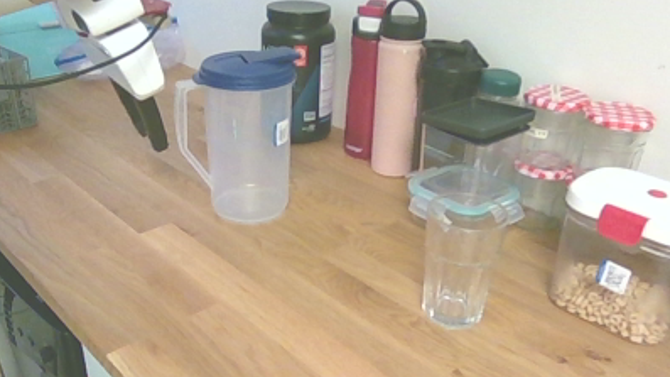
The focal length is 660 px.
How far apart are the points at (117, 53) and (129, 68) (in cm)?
1.9
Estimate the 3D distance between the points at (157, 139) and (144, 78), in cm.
12.4
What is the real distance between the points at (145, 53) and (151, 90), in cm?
4.0
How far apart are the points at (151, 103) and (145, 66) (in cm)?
8.6
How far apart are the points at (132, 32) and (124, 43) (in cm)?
1.5
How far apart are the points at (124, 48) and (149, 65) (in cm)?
3.1
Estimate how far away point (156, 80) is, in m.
0.723
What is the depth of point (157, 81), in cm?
72.5
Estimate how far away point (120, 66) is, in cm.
70.1
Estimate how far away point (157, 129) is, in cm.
82.0
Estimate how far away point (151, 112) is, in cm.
80.1
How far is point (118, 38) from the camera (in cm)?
69.6
